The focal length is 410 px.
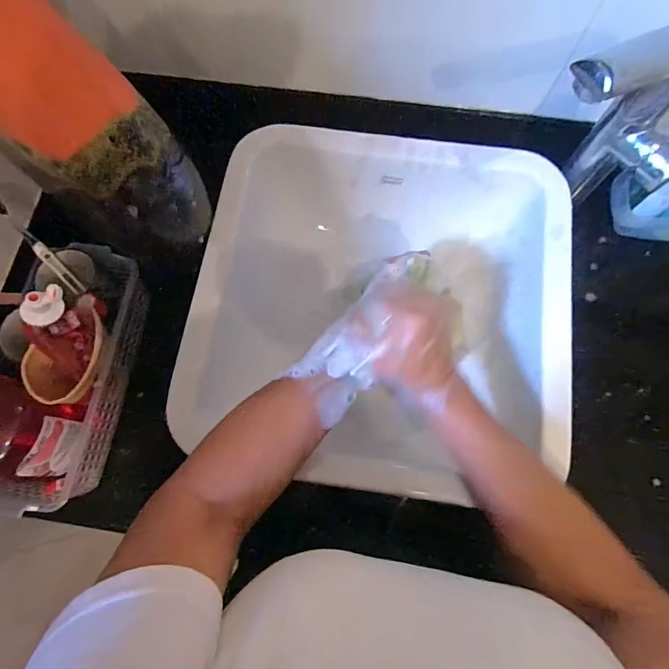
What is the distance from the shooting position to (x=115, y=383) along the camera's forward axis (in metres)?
0.497

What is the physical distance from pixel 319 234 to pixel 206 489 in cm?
34.6

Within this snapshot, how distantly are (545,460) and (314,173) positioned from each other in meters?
0.401

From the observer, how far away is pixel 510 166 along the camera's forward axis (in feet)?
1.555

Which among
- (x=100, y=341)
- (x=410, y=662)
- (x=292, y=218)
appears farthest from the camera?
(x=292, y=218)

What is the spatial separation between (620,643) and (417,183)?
0.462m

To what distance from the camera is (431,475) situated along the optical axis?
355 mm

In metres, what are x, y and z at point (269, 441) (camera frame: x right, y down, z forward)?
(-0.050, 0.083, 0.318)

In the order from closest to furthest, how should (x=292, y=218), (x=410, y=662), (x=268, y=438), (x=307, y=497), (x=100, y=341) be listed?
(x=410, y=662)
(x=268, y=438)
(x=307, y=497)
(x=100, y=341)
(x=292, y=218)

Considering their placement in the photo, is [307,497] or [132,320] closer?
[307,497]

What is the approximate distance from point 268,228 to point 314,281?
0.093 metres

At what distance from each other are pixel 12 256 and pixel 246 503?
41.6cm

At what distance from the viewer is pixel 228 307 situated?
0.466 meters

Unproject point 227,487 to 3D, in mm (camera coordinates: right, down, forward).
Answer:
(-76, 109, 292)

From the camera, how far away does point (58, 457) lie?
0.450 metres

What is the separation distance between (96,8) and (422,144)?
1.353 ft

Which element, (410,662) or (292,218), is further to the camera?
(292,218)

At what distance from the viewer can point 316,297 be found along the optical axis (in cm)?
54.9

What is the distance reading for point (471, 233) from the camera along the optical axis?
1.732ft

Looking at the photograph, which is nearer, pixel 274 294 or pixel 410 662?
pixel 410 662

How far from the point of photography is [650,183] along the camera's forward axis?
40.5cm

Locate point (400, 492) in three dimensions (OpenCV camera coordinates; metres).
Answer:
(0.058, 0.139, 0.361)

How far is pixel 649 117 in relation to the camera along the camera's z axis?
38.7cm
